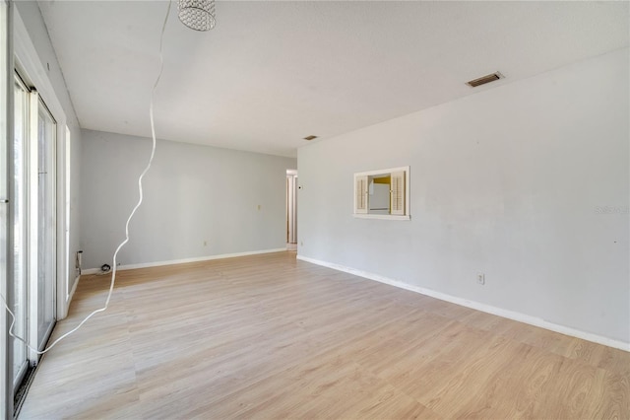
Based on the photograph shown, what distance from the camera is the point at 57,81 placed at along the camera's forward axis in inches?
101

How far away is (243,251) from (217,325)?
390 centimetres

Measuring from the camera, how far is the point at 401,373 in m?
1.93

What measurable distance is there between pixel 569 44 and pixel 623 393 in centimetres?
263

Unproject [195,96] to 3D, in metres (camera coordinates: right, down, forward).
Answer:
(-1.47, -1.40, 3.27)

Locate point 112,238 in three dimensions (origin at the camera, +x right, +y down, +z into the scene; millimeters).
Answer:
(-3787, 525, 4961)

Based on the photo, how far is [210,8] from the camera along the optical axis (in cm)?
151

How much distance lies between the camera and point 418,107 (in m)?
3.62

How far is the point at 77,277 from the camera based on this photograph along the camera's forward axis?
13.6 ft

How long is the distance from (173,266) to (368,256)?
3.85m

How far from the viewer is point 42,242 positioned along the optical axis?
2.41m

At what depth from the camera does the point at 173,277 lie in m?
4.48

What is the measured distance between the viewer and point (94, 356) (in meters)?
2.11

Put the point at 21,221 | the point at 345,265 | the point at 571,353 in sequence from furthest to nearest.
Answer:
1. the point at 345,265
2. the point at 571,353
3. the point at 21,221

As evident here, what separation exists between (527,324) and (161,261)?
597 cm

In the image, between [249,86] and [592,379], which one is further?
[249,86]

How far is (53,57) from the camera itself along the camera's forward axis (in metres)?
2.34

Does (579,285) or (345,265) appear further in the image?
(345,265)

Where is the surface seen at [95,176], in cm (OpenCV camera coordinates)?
(-395, -59, 478)

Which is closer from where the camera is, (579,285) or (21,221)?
(21,221)

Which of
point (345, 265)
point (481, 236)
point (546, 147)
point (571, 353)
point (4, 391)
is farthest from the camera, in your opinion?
point (345, 265)

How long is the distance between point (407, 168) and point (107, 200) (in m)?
5.29

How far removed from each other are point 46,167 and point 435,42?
3699 millimetres
